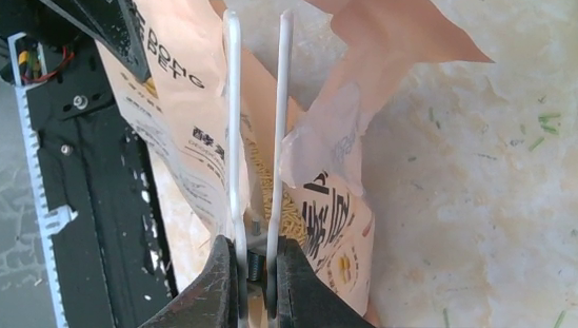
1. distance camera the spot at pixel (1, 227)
46.3 cm from the camera.
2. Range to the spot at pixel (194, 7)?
Depth: 15.8 cm.
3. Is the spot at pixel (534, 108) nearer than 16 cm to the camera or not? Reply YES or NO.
NO
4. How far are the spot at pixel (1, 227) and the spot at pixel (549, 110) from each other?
Roughly 52.3 cm in a straight line.
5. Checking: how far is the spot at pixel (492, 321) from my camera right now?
Estimated at 34.8 cm.
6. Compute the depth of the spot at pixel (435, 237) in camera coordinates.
Somewhere near 36.5 cm.
